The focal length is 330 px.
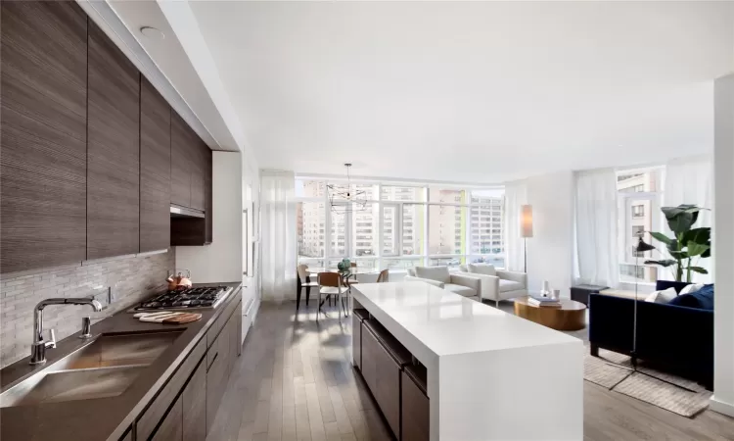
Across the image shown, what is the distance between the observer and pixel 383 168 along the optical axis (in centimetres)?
604

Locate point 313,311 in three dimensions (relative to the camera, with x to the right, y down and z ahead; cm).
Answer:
(-92, 156, 571)

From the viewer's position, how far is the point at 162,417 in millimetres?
1352

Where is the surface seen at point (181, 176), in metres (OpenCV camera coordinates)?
(-1.43, -0.34, 2.56)

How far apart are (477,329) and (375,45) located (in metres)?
1.79

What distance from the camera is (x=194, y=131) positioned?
2934 millimetres

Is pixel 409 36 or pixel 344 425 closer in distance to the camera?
pixel 409 36

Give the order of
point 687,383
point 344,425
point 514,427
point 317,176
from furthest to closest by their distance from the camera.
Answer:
point 317,176 > point 687,383 > point 344,425 > point 514,427

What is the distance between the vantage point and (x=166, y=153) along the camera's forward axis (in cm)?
221

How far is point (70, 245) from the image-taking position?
117 centimetres

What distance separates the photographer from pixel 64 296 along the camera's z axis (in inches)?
66.5

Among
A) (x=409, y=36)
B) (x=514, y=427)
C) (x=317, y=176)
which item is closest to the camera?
(x=514, y=427)

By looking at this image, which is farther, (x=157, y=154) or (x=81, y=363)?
(x=157, y=154)

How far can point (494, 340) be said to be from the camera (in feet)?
5.35

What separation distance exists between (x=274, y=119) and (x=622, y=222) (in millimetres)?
6341

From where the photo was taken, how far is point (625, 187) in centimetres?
610

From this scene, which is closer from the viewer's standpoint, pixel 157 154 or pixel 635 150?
pixel 157 154

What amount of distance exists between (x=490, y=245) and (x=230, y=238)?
676 cm

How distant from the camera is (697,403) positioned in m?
2.62

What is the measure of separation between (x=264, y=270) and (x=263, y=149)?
8.39ft

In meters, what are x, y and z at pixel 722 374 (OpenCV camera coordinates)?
(2.67, 1.16, 2.48)

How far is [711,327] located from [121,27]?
14.8 ft

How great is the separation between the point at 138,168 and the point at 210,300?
123 cm
